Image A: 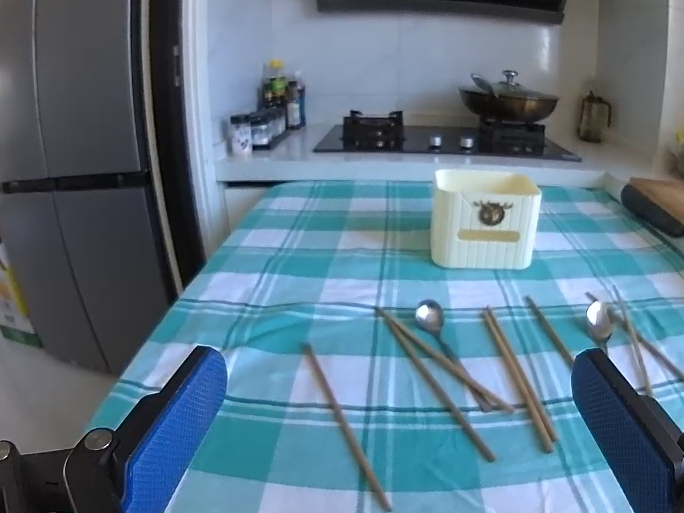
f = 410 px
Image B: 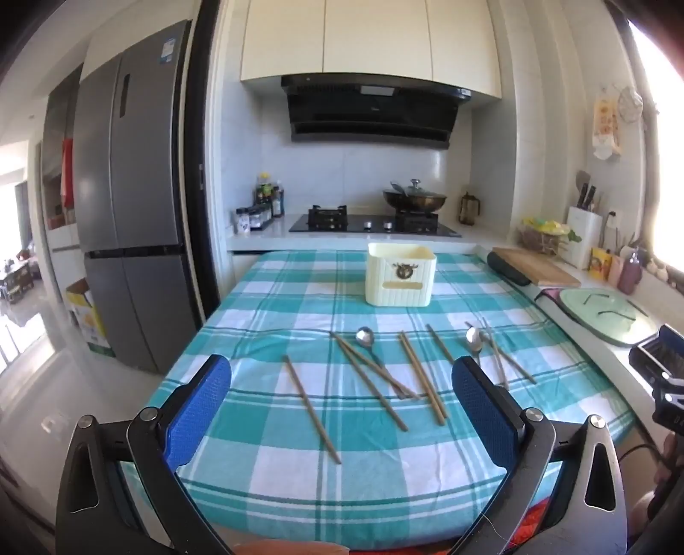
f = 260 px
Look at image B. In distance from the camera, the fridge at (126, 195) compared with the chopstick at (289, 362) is farther.
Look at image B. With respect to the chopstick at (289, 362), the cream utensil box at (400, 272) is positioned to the right in the frame.
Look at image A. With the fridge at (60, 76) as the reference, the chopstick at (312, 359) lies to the right in the picture.
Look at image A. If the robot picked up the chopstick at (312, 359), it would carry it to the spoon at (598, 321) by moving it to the right in the frame.
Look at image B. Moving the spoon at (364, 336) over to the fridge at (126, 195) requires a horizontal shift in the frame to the left.
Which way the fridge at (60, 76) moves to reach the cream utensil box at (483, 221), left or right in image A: right.
